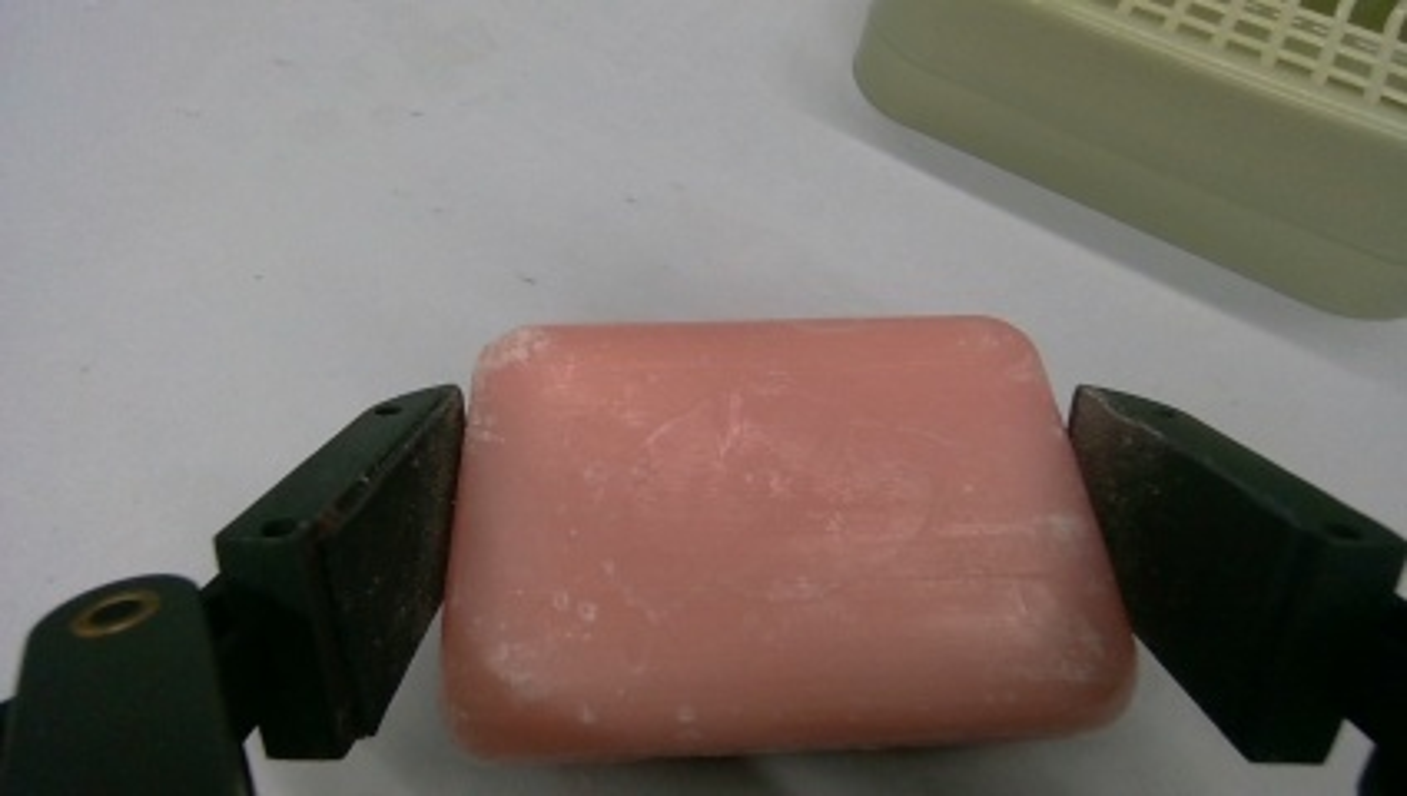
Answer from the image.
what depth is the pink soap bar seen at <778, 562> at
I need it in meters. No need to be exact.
0.07 m from the camera.
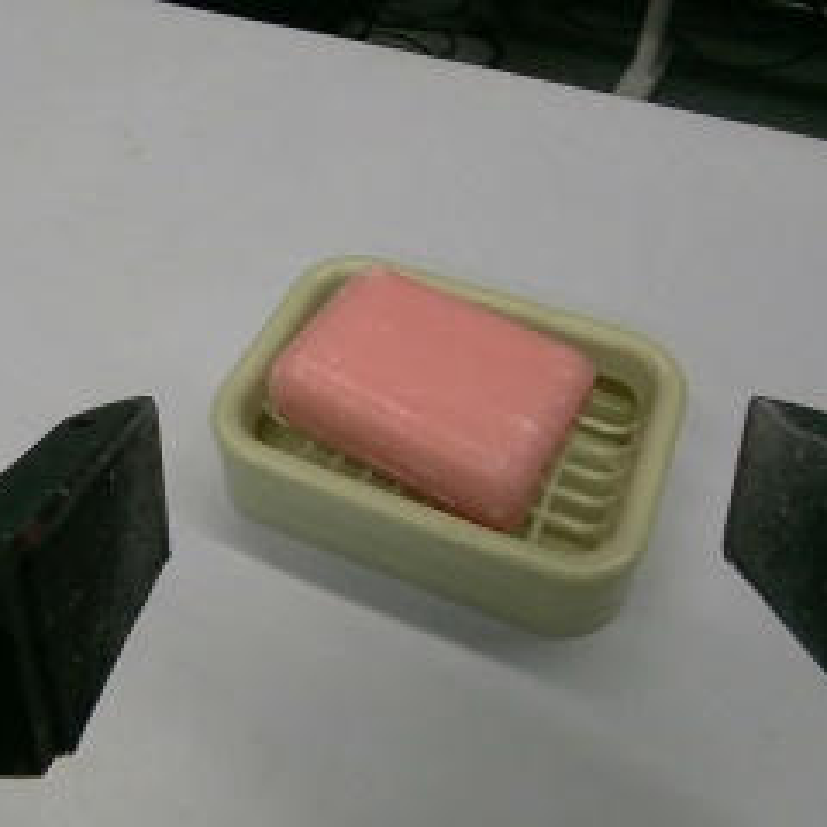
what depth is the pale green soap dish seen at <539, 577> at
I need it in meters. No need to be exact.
0.18 m from the camera.
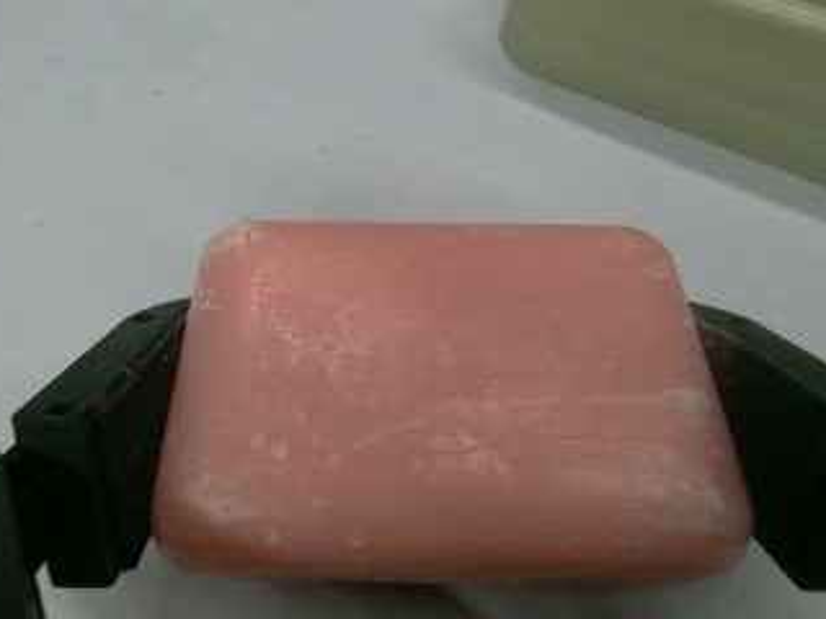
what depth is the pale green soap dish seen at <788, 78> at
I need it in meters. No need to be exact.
0.12 m from the camera.
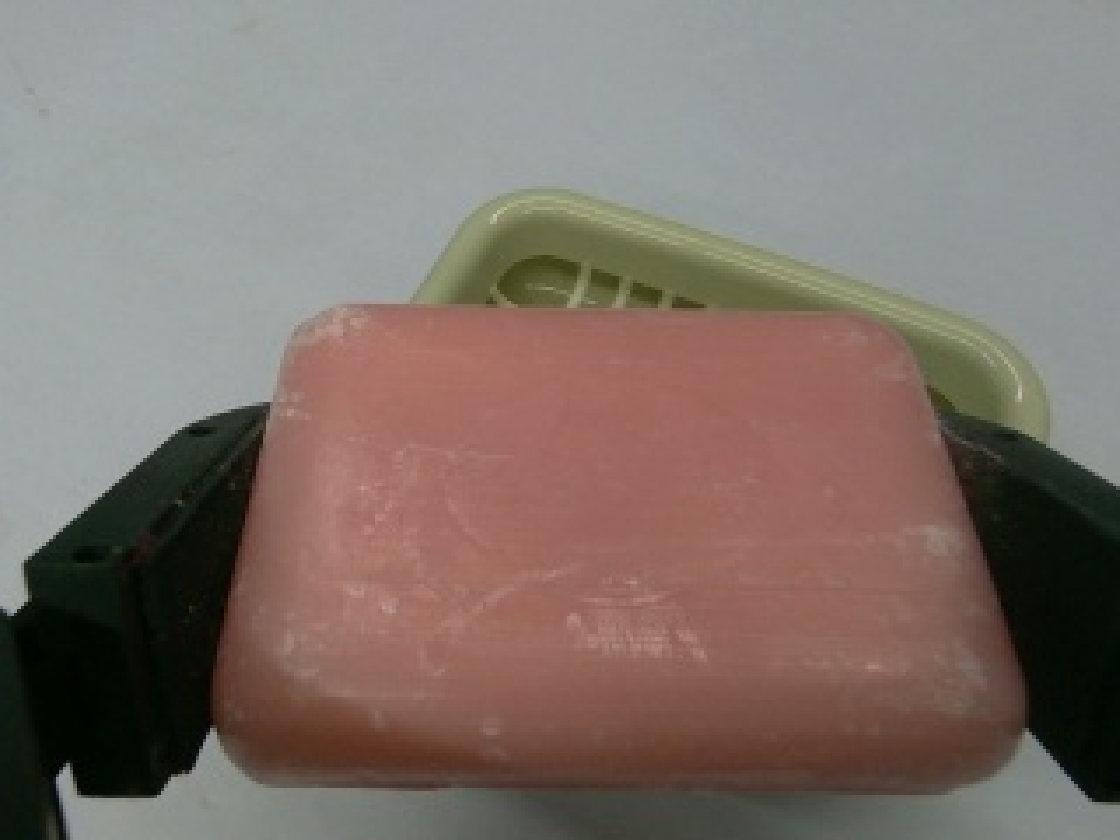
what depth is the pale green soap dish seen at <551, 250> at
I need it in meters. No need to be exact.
0.17 m from the camera.
